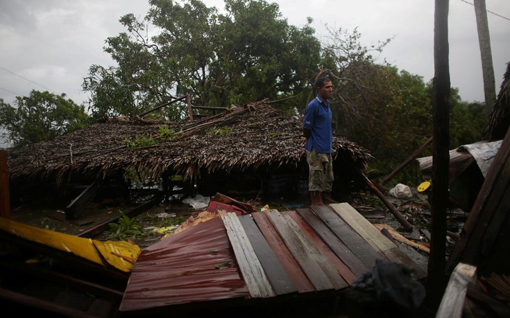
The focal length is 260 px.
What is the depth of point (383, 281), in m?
1.263
